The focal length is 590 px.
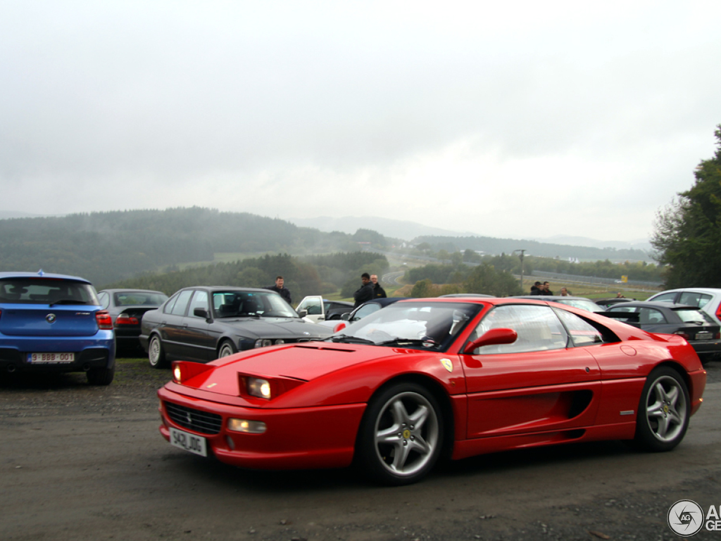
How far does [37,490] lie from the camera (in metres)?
3.53

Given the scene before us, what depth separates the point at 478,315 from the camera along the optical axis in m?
4.35

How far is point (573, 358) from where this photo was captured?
4.43 metres

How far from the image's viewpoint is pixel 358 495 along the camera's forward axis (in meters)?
3.47

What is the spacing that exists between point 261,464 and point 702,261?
3587 cm

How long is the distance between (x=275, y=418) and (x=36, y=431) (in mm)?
3057

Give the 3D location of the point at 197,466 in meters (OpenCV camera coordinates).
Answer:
(-1.12, 1.34, 4.06)

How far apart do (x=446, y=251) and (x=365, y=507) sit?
70.4 meters

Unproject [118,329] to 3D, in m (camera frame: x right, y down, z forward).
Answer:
(-5.29, 1.28, 12.91)

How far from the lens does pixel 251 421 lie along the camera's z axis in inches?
132

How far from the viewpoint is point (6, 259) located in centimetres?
7632

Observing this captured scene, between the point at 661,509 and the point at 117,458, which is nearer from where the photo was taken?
the point at 661,509

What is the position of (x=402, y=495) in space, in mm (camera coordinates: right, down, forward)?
(245, 1318, 3488)

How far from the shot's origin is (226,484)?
3.65 metres

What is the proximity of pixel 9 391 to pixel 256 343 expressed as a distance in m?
3.19

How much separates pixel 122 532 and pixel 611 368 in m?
3.54

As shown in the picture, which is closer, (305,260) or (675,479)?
(675,479)

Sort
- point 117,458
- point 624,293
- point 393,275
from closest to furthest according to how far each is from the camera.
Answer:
point 117,458 → point 624,293 → point 393,275

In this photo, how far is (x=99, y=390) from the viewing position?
7.88 meters

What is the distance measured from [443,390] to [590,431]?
1.38 meters

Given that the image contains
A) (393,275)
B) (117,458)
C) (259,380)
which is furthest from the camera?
(393,275)

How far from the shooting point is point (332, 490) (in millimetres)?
3563
